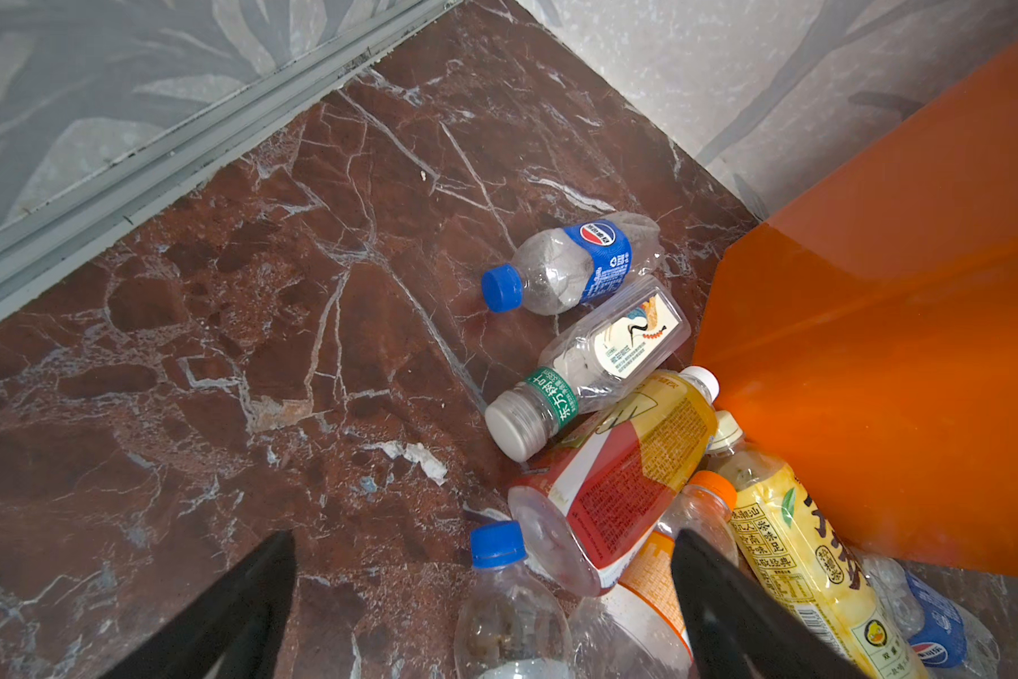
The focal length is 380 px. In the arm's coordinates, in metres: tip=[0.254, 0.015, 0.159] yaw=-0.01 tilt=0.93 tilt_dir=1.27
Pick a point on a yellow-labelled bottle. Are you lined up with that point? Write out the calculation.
Yellow-labelled bottle: pixel (806, 569)
Spot straight below the gripper: (383, 533)
Offset right in the picture ≈ 0.277 m
Offset up in the picture ≈ -0.025 m
Picture right, in the arm's axes = (cos(yaw), sin(yaw)) = (cos(-0.01), sin(-0.01)) = (1.000, -0.010)
Picture up, in the arm's axes = (-sin(yaw), cos(yaw)) = (0.010, 1.000)
Move = offset right * picture right + offset up * picture up = 0.277 * (1.000, -0.010) + (-0.025) * (0.010, 1.000) = (0.277, -0.028) m
Goal = tip + move = (0.254, 0.015) + (0.277, -0.028) = (0.531, -0.013) m
Length of the move = sqrt(0.277^2 + (-0.028)^2) = 0.278 m
Lined up (within 0.02 m)? 0.278 >= 0.02, so no
